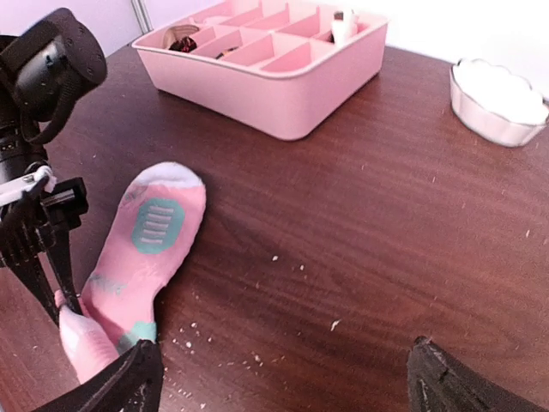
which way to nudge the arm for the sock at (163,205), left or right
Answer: left
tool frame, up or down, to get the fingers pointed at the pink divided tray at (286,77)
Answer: up
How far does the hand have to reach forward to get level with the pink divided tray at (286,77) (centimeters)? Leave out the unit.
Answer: 18
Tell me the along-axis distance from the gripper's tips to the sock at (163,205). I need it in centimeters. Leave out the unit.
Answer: 16
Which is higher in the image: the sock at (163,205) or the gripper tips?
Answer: the sock at (163,205)
